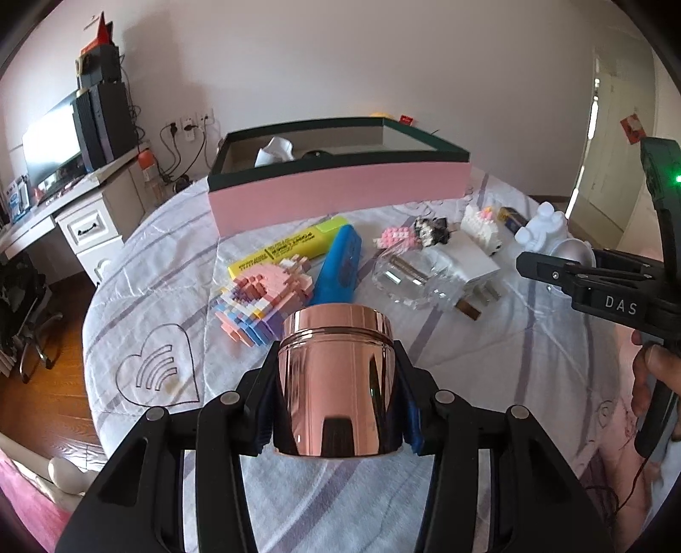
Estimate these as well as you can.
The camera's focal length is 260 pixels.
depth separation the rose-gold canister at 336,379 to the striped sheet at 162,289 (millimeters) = 96
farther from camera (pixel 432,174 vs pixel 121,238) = pixel 121,238
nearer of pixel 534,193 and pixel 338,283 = pixel 338,283
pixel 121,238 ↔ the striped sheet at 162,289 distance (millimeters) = 884
